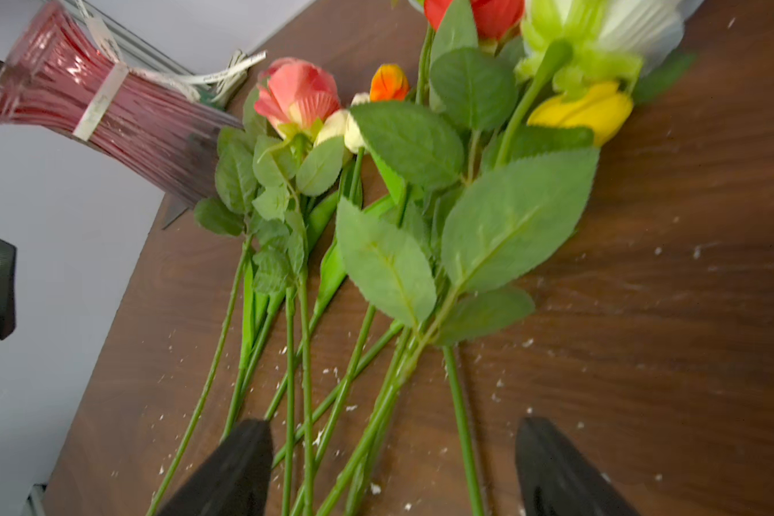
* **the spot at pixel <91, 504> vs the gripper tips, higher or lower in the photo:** Lower.
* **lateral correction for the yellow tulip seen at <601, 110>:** Right.
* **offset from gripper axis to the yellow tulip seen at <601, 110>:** 98mm to the right, 52mm up.
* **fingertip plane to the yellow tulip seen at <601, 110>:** 110mm.
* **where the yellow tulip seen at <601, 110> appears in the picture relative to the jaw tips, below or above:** Above.
